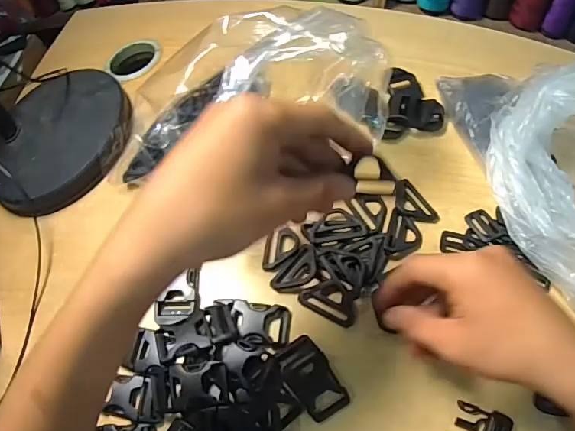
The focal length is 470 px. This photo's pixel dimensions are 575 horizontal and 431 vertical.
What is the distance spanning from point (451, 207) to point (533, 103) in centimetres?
11.6

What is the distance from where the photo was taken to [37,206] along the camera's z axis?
1.321 ft

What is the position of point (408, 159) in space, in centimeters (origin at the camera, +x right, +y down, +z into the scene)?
(10.8, -5.3, 42.1)

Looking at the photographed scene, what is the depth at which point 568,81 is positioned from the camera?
1.156 feet

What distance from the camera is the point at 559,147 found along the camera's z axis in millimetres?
412

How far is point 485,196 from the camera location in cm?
39.5

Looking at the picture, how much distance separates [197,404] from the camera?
0.31 m

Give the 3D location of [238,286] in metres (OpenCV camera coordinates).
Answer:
(-0.039, 0.054, 0.367)

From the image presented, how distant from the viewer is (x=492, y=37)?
48.9 centimetres

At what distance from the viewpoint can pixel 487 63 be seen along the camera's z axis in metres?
0.48

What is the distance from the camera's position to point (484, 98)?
42.8cm

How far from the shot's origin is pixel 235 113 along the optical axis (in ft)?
0.70

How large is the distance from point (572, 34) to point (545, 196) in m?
0.46

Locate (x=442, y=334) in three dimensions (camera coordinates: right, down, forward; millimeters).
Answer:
(87, 66, 248)
